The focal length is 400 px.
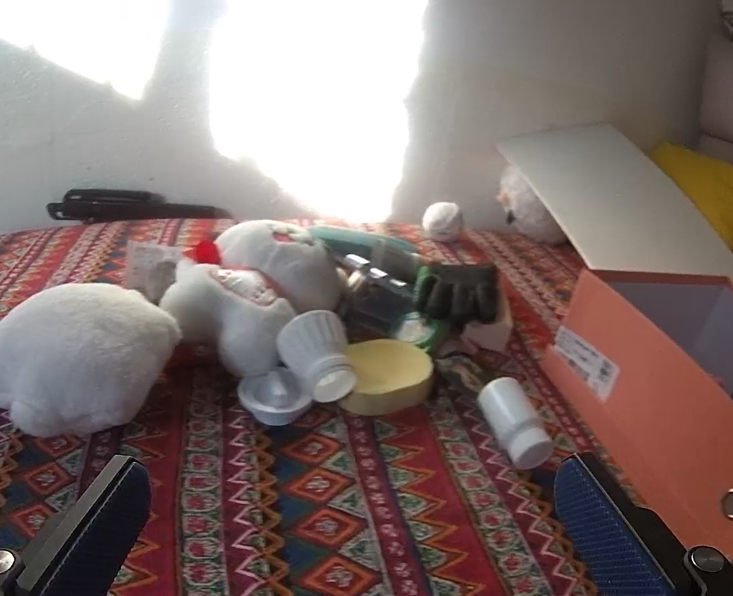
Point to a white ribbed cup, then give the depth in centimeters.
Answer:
(314, 352), 33.5 centimeters

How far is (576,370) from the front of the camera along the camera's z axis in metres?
0.384

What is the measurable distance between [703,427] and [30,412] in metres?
0.521

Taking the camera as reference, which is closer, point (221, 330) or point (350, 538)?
point (350, 538)

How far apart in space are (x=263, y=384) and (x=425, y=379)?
0.141 meters

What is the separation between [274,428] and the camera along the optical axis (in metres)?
0.322

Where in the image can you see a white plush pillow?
(65, 355)

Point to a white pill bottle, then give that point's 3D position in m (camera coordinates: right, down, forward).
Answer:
(515,420), at (0.116, 0.095, 0.304)

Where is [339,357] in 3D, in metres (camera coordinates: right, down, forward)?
(-0.022, 0.048, 0.337)

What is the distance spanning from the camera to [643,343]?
0.307m

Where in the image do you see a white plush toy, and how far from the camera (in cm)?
(252, 291), 38.5 cm

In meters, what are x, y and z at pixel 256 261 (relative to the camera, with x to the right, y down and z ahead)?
(-0.113, -0.038, 0.421)

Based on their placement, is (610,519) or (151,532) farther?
(151,532)

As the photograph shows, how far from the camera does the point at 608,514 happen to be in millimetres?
71

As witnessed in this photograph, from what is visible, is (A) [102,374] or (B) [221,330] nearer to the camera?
(A) [102,374]

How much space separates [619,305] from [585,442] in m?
0.132

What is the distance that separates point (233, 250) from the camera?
1.432ft

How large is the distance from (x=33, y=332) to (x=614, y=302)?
49.5cm

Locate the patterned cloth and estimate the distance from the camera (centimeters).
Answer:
(330, 524), 25.0 centimeters

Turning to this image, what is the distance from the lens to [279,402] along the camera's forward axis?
328 millimetres

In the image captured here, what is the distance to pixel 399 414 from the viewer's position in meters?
0.354

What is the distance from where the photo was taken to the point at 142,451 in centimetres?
27.6

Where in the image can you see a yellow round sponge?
(388,378)
